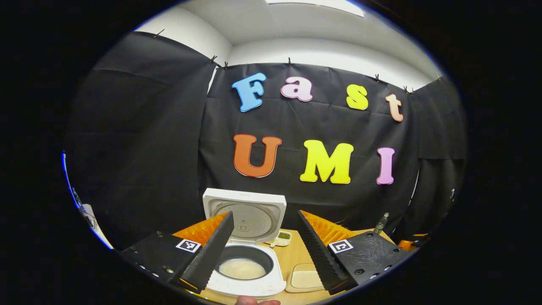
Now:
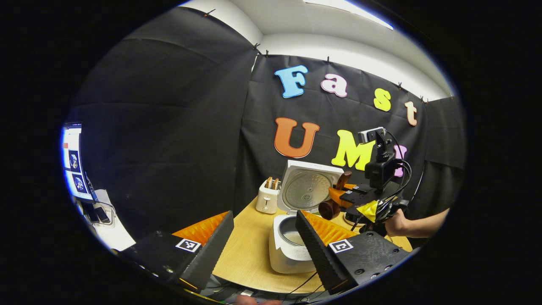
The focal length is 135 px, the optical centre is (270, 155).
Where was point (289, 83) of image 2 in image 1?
[246, 95]
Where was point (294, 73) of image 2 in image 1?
[251, 83]
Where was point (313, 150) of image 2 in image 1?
[276, 167]
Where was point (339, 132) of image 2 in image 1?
[306, 143]
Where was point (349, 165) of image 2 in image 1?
[323, 179]
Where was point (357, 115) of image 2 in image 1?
[327, 120]
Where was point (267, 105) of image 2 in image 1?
[225, 122]
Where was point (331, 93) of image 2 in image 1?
[293, 99]
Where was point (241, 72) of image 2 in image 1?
[196, 89]
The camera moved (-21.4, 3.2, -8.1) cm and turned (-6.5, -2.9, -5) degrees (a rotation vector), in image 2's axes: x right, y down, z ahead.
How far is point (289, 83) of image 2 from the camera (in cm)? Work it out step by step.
Match in image 1: (246, 95)
Lens distortion: too large to triangulate
Estimated depth ≈ 84.2 cm
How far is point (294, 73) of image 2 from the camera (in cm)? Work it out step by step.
Match in image 1: (251, 83)
Lens distortion: too large to triangulate
Estimated depth ≈ 82.7 cm
